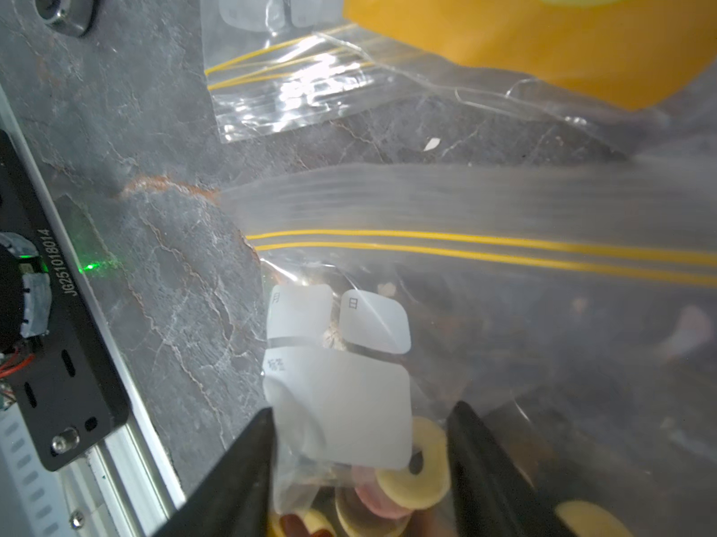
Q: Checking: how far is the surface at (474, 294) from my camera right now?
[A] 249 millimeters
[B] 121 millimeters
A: B
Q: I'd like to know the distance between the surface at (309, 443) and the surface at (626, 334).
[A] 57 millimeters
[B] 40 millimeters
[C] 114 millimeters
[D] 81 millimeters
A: C
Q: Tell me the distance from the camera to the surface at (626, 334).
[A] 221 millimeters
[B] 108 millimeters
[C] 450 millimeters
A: B
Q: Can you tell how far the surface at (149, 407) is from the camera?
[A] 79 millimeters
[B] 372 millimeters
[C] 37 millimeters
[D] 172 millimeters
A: D
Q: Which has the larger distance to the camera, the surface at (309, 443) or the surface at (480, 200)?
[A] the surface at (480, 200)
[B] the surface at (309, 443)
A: A
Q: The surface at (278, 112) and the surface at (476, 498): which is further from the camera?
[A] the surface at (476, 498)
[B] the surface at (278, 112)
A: B
